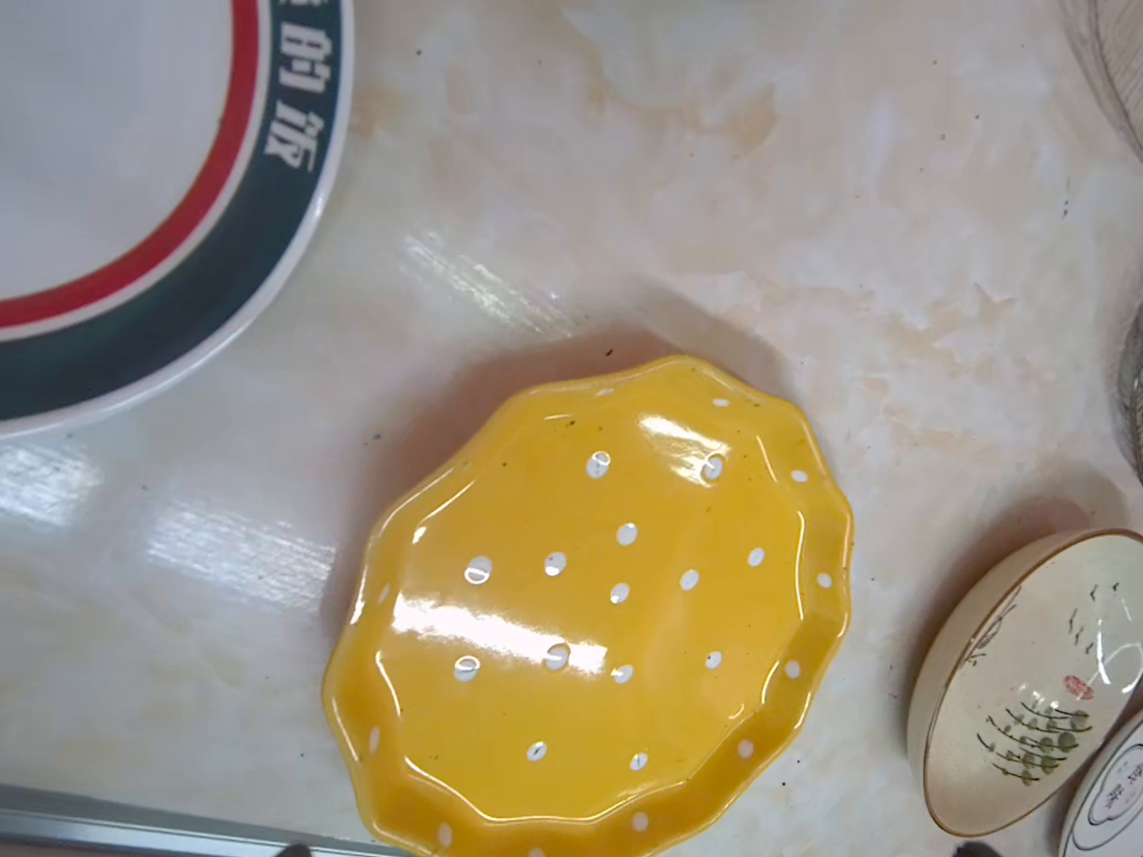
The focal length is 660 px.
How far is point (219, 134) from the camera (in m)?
0.151
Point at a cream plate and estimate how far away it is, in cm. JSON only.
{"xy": [1037, 661], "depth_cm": 38.5}
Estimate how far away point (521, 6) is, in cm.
17.3
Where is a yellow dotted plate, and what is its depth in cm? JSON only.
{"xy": [601, 612], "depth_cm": 24.3}
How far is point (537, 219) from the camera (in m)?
0.193
